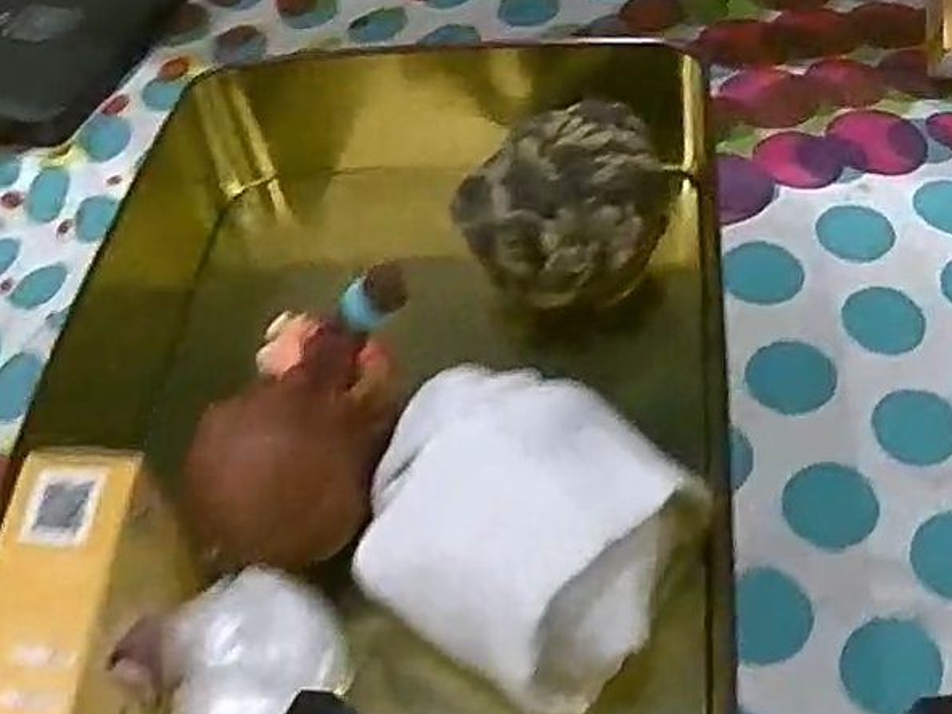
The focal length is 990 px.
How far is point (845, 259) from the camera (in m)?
0.282
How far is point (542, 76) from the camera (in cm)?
26.8
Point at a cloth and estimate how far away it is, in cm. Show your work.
Location: (512, 457)
Edges: (394, 434), (651, 616)
Span in pixels = sqrt((651 - 394)^2 + (616 - 434)^2) = 315 px
Real span ≈ 6.3 cm
Depth = focal length * real span / span in pixels = 990 * 6.3 / 315 = 19.8 cm
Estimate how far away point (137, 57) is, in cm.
35.1
